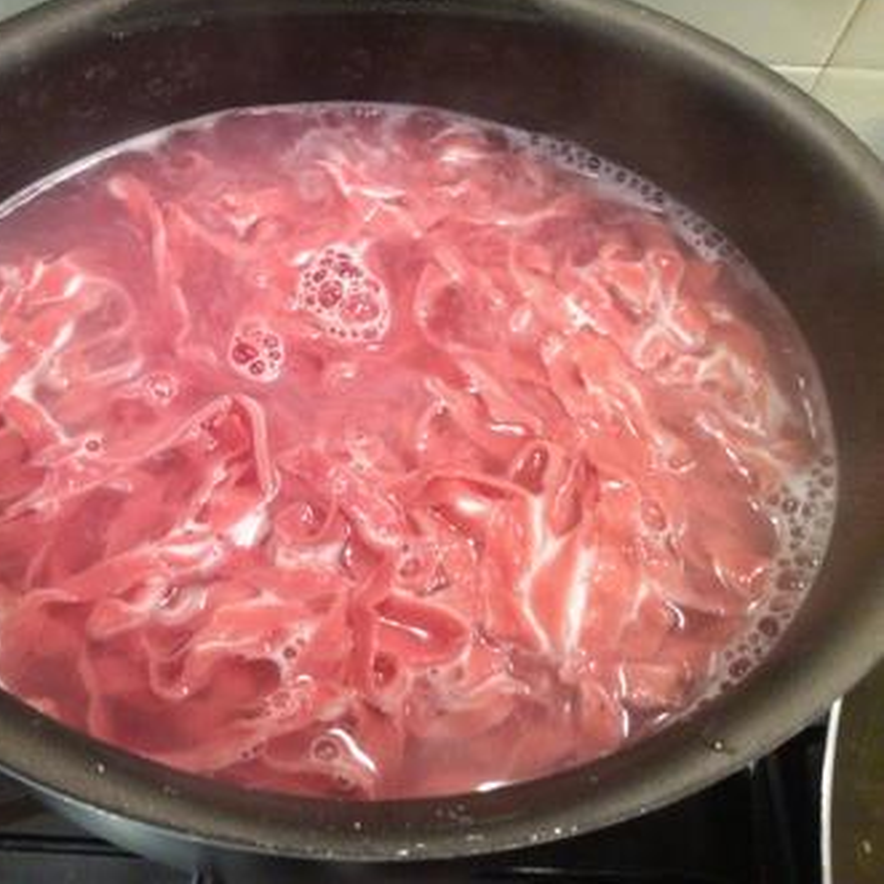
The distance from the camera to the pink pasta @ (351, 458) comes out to 19 in.
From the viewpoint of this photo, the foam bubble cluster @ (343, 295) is 21 in away.
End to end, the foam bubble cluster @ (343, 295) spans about 1 in.
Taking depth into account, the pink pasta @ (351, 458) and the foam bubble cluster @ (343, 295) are 2 in apart.
